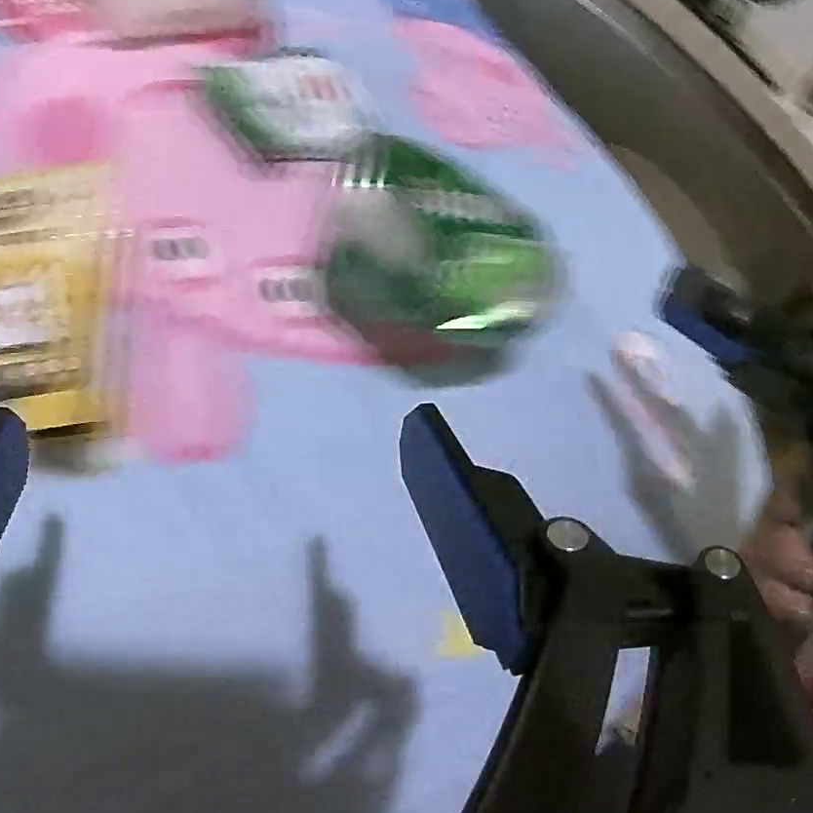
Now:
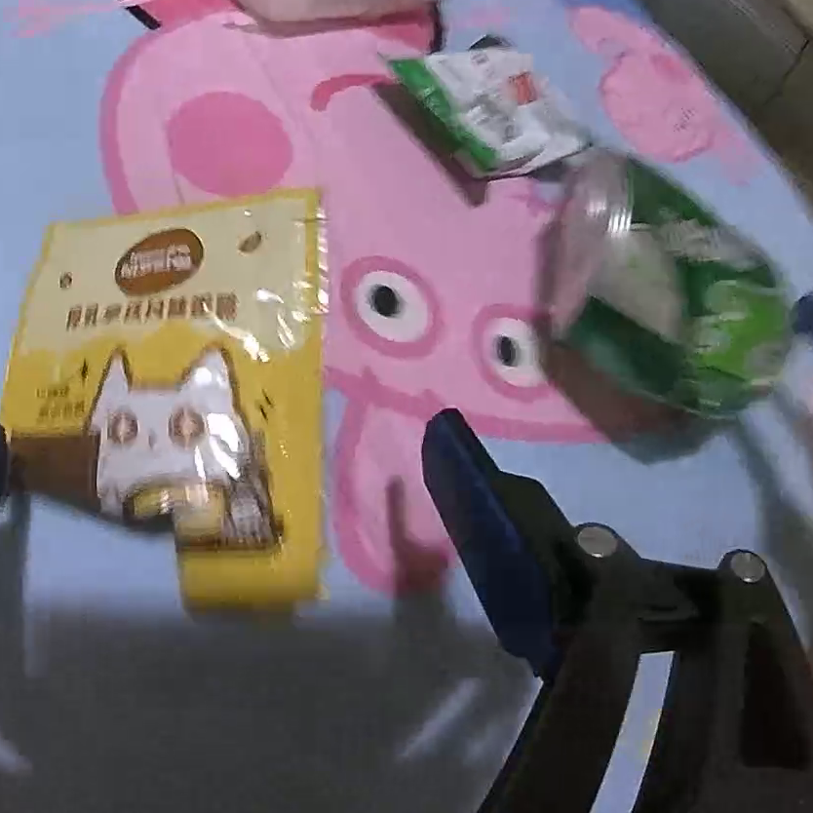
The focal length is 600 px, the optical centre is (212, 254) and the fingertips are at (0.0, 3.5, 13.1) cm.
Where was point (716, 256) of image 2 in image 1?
[470, 215]
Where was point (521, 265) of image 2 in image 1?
[297, 225]
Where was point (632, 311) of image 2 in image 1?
[374, 253]
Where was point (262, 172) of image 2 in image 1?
[92, 154]
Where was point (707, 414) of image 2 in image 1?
[464, 340]
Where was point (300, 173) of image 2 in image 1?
[122, 155]
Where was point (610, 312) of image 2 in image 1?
[359, 255]
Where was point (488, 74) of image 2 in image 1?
[288, 77]
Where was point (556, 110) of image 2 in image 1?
[352, 106]
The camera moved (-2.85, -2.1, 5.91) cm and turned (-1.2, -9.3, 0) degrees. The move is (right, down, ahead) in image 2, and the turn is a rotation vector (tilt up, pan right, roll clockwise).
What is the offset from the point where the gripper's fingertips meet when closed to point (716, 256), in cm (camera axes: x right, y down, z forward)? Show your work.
Match in image 1: (470, 215)
Lens distortion: too large to triangulate
Depth ≈ 14.5 cm
Right of the camera ≈ 16.6 cm
Down from the camera ≈ 0.1 cm
Offset = (right, down, depth) - fingertips = (16.6, 0.1, 14.5) - (0.0, 3.5, 13.1) = (16.6, -3.4, 1.4) cm
Between the fingers? no
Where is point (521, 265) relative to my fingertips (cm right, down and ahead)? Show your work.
Match in image 1: (297, 225)
Lens distortion: too large to triangulate
Depth ≈ 19.4 cm
Right of the camera ≈ 11.0 cm
Down from the camera ≈ 0.4 cm
Offset = (right, down, depth) - fingertips = (11.0, 0.4, 19.4) - (0.0, 3.5, 13.1) = (11.0, -3.1, 6.3) cm
Between the fingers? no
